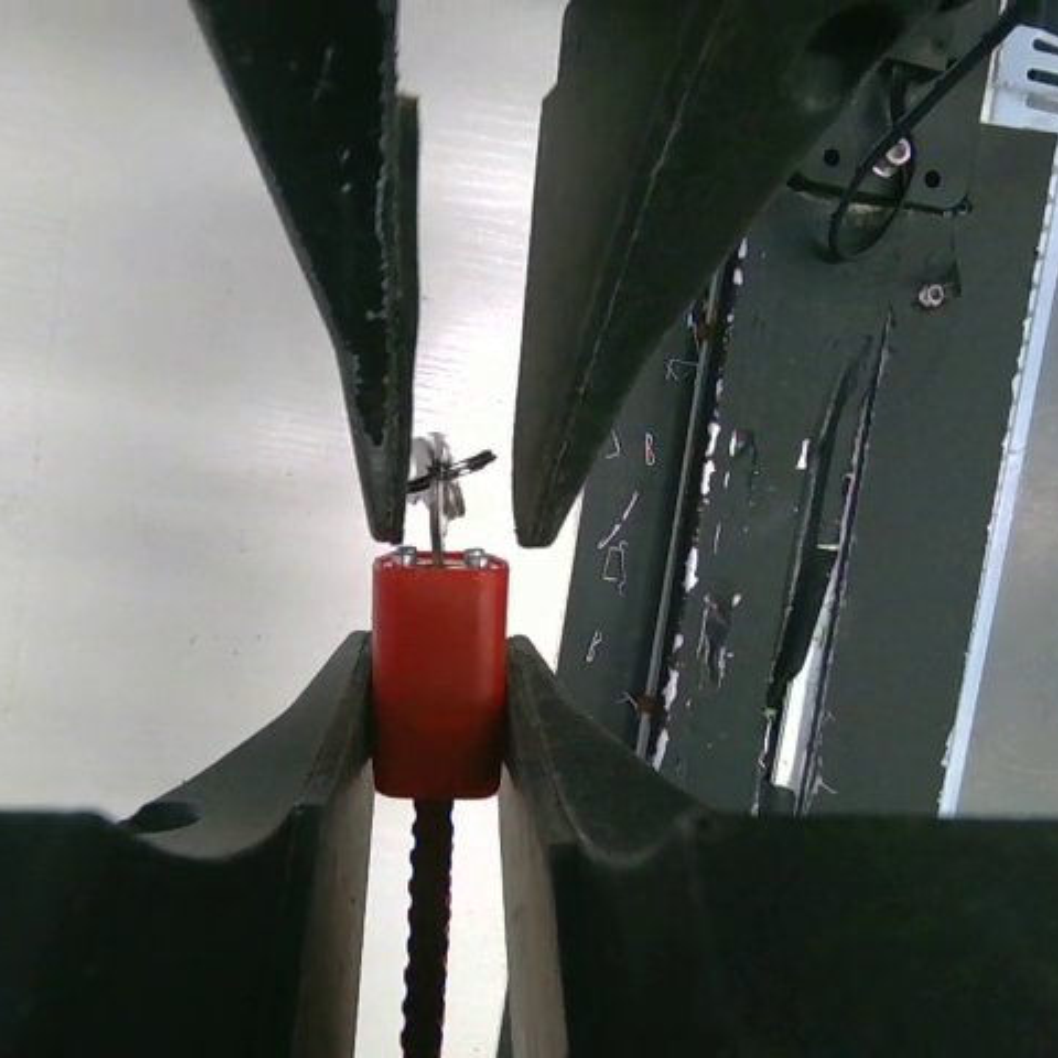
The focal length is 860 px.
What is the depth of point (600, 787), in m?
0.08
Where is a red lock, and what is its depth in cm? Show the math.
Pixel: (439, 611)
Edges: (440, 563), (440, 799)
Size in pixels = 799 - 563 = 236 px
Real size: about 3.1 cm
Distance from the camera = focal length * real size / size in pixels = 860 * 3.1 / 236 = 11.3 cm
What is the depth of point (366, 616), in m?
0.31
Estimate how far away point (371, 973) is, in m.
0.32
